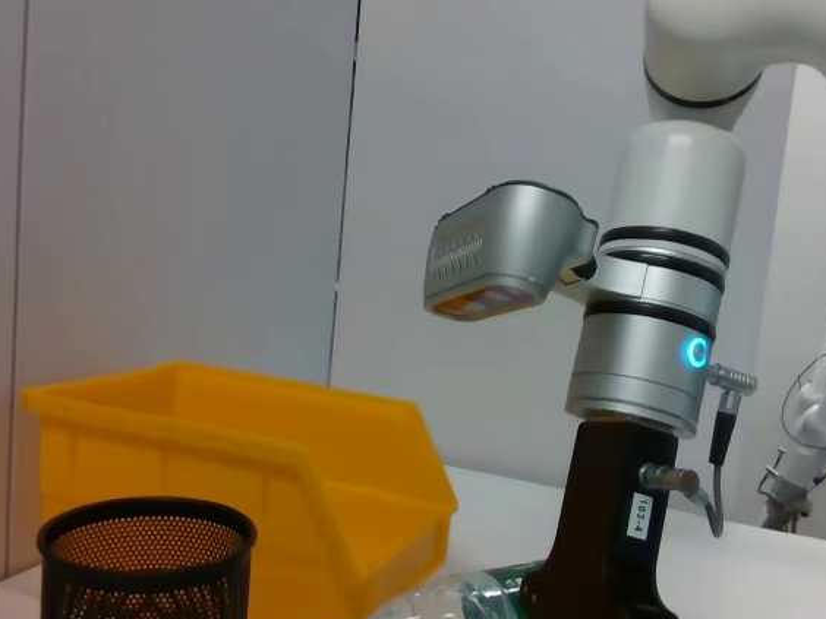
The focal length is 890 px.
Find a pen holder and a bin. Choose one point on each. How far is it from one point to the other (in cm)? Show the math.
Pen holder: pixel (147, 581), depth ≈ 31.7 cm
Bin: pixel (264, 460), depth ≈ 44.2 cm
Difference across the image ≈ 3.0 cm
Depth difference = 44.2 - 31.7 = 12.5 cm
Total distance = √(difference across the image² + depth difference²) = √(3.0² + 12.5²) = 12.9 cm
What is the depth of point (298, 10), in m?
0.75
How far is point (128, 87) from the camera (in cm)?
57.9
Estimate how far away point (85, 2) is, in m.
0.54
